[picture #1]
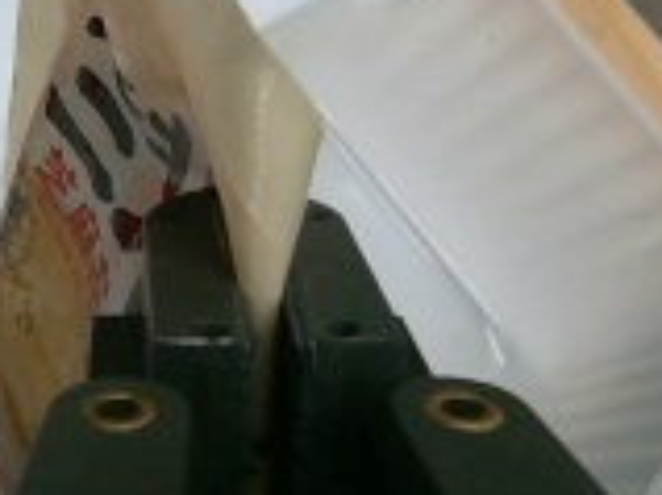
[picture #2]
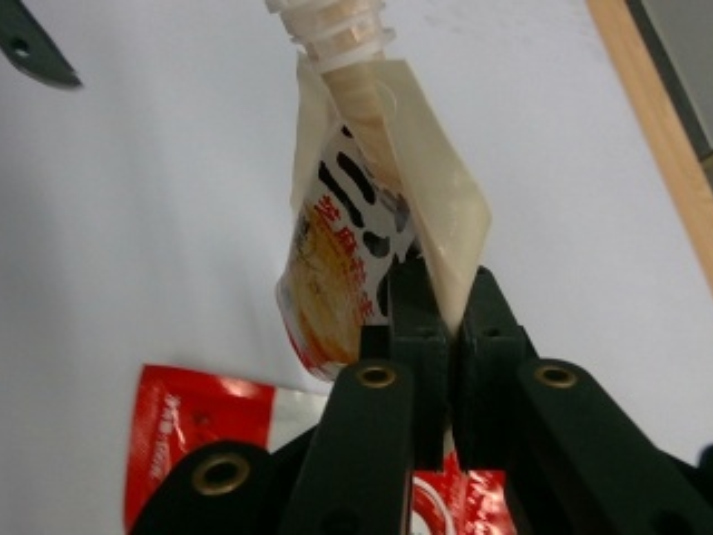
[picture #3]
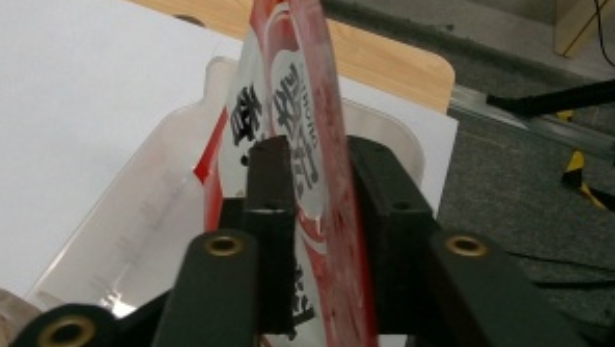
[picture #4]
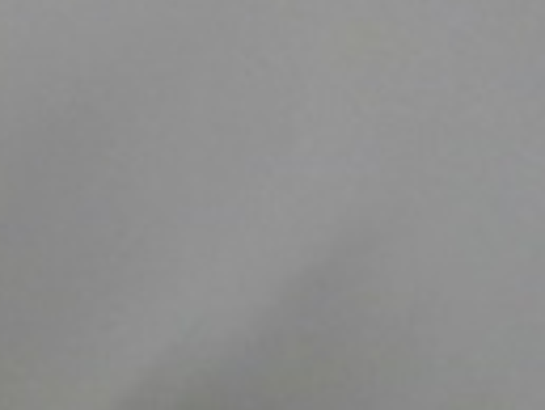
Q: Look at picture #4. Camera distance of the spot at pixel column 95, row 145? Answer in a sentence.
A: The distance from the camera to the spot at pixel column 95, row 145 is 177 millimeters.
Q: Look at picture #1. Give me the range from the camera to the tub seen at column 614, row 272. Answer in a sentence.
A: The estimated depth of the tub seen at column 614, row 272 from the camera is 295 millimeters.
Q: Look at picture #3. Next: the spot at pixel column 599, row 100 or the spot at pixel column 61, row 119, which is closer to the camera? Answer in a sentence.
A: The nearer to the camera, of the spot at pixel column 599, row 100 and the spot at pixel column 61, row 119, is the spot at pixel column 61, row 119.
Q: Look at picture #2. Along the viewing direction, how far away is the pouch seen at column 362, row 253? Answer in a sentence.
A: The estimated depth of the pouch seen at column 362, row 253 from the camera is 119 millimeters.
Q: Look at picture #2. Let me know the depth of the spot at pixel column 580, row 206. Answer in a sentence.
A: The spot at pixel column 580, row 206 appears at a camera distance of 371 millimeters.
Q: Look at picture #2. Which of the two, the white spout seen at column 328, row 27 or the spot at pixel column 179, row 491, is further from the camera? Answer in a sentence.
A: Ranking the white spout seen at column 328, row 27 and the spot at pixel column 179, row 491 by depth, the farther comes out as the white spout seen at column 328, row 27.
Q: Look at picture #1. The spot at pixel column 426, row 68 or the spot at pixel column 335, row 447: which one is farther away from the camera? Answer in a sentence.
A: Between the spot at pixel column 426, row 68 and the spot at pixel column 335, row 447, the more distant from the lens is the spot at pixel column 426, row 68.
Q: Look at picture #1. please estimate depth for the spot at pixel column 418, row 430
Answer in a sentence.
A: Relative to the camera, the spot at pixel column 418, row 430 sits at a depth of 71 millimeters.
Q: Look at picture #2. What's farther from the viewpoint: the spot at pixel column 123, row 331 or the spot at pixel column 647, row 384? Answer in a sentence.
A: Measured from the camera, the farther of the spot at pixel column 123, row 331 and the spot at pixel column 647, row 384 is the spot at pixel column 647, row 384.
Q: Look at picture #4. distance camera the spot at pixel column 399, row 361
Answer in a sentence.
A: The distance from the camera to the spot at pixel column 399, row 361 comes out to 155 millimeters.
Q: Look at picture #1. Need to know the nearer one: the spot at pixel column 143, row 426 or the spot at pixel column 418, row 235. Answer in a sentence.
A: Comparing the spot at pixel column 143, row 426 and the spot at pixel column 418, row 235, the smaller distance from the camera belongs to the spot at pixel column 143, row 426.
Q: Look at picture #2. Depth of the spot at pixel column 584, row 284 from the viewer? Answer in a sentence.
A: The picture puts the spot at pixel column 584, row 284 at a depth of 348 millimeters.
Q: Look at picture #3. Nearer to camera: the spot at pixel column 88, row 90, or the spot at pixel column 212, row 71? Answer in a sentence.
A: In the depth comparison of the spot at pixel column 88, row 90 and the spot at pixel column 212, row 71, the closer one is the spot at pixel column 212, row 71.
